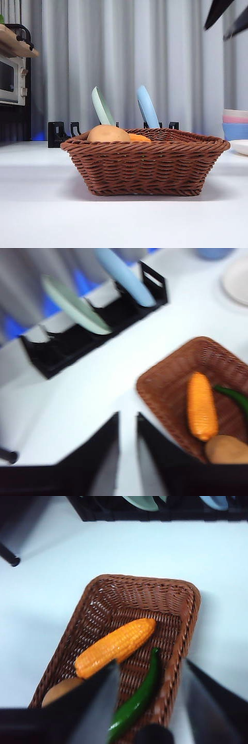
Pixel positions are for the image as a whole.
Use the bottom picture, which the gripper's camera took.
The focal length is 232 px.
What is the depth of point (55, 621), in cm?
45.8
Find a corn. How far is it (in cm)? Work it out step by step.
Position in the image: (116, 646)
Edge pixels: (76, 671), (156, 623)
Size in pixels = √((156 - 76)² + (671 - 623)²) = 93 px
Real size ≈ 13.3 cm
Depth = focal length · real size / size in pixels = 232 · 13.3 / 93 = 33.2 cm
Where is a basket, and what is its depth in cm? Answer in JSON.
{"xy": [136, 594], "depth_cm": 38.4}
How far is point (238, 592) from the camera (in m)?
0.380
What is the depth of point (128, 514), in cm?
51.7
